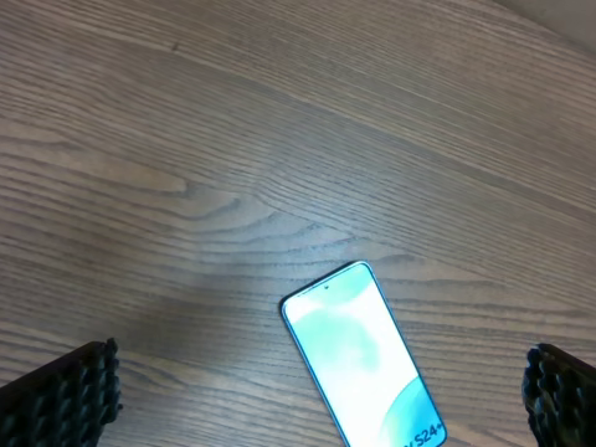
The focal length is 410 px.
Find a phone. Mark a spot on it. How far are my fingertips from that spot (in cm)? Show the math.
Where the fingertips would meet: at (305, 366), depth ~ 9.5 cm
Phone: at (337, 314), depth ~ 29.8 cm
Ahead = object depth - fingertip depth = 29.8 - 9.5 = 20.3 cm
Right of the fingertips ~ 2.2 cm
Down from the fingertips ~ 3.3 cm
Total distance = sqrt(ahead**2 + right**2 + down**2) = sqrt(20.3**2 + 2.2**2 + 3.3**2) = 20.7 cm
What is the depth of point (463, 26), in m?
0.362
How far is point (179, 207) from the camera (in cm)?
28.6
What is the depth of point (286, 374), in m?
0.293
